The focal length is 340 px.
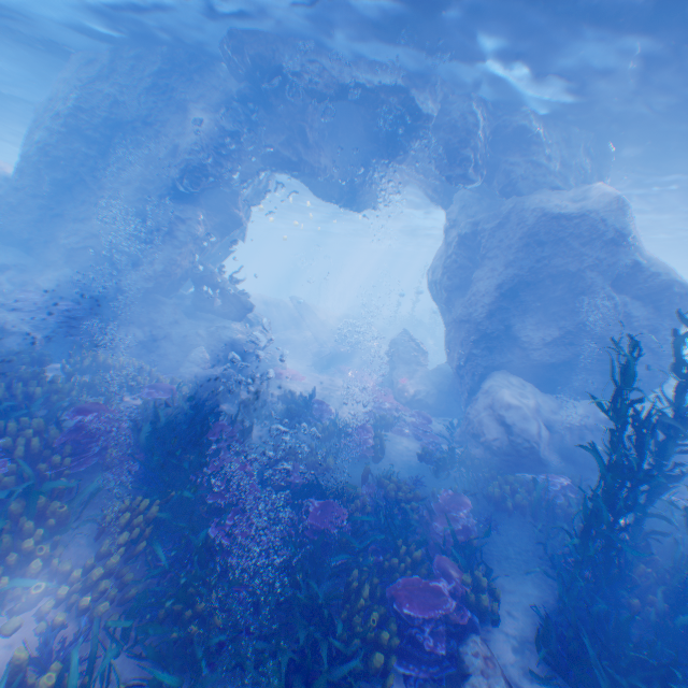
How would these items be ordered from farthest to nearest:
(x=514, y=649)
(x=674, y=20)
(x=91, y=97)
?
1. (x=91, y=97)
2. (x=674, y=20)
3. (x=514, y=649)

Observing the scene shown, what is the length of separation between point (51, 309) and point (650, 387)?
905 inches

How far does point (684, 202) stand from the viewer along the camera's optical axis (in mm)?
18469

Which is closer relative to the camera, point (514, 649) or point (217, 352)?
point (514, 649)

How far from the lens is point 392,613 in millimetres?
6086

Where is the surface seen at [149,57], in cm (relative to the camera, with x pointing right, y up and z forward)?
(-698, 1031, 1238)

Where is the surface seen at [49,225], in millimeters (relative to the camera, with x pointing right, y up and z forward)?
(-12660, 5115, 14812)

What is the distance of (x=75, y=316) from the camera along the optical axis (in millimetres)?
12812

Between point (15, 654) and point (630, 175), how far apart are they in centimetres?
2413

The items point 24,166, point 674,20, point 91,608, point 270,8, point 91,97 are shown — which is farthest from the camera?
point 24,166

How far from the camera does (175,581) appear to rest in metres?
5.72

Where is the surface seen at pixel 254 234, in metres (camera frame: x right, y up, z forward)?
(-19.93, 24.23, 76.38)

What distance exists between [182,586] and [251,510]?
60.8 inches

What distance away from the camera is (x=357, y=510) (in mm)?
8516

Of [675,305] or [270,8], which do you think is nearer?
[270,8]

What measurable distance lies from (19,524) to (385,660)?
5814 millimetres

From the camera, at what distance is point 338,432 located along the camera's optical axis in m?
12.6

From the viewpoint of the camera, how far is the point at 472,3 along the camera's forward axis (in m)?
8.34

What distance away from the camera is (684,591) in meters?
7.04

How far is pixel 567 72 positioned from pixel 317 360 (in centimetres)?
1895

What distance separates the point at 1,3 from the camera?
11234mm

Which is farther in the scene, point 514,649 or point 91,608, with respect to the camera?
point 514,649

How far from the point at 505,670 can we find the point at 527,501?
4.48 meters
